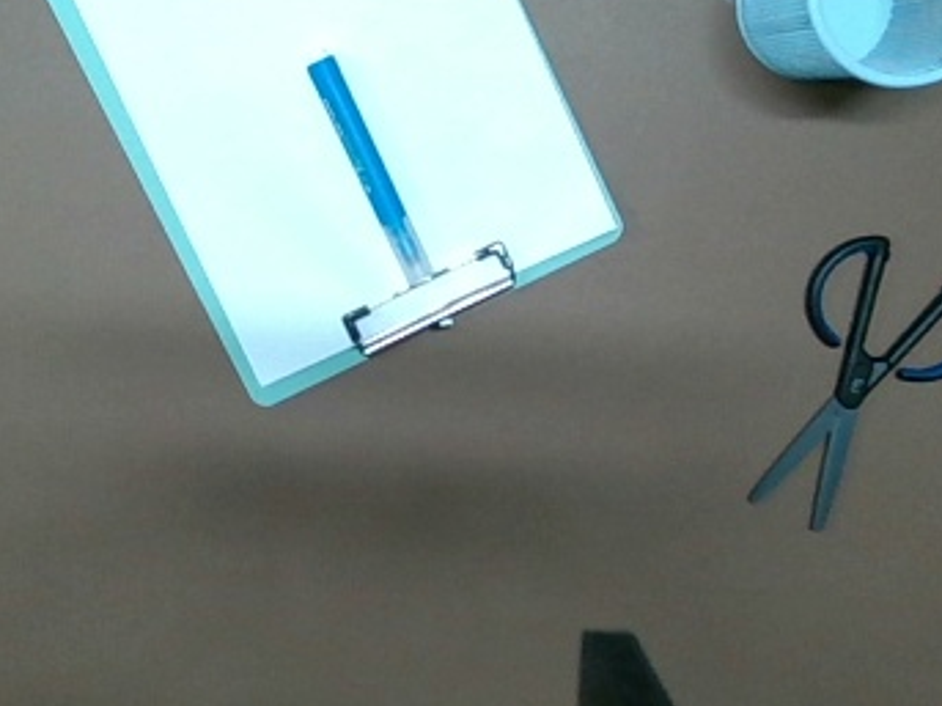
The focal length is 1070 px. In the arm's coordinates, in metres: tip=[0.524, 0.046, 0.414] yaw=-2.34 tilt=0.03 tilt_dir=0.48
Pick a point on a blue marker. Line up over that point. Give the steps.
Blue marker: pixel (330, 86)
Spot straight below the gripper: (344, 301)
Offset right in the image ≈ -0.005 m
Offset up in the image ≈ 0.113 m
Image right, in the arm's axes = (cos(yaw), sin(yaw)) = (cos(-2.34), sin(-2.34)) = (-0.696, -0.718)
Image up, in the arm's axes = (-sin(yaw), cos(yaw)) = (0.718, -0.696)
Move = offset right × image right + offset up × image up = -0.005 × (-0.696, -0.718) + 0.113 × (0.718, -0.696) = (0.085, -0.075) m
Goal = tip + move = (0.524, 0.046) + (0.085, -0.075) = (0.609, -0.029) m
Distance to move = √(0.085² + (-0.075)²) = 0.113 m
Lined up already (within 0.02 m)? 0.113 ≥ 0.02, so no
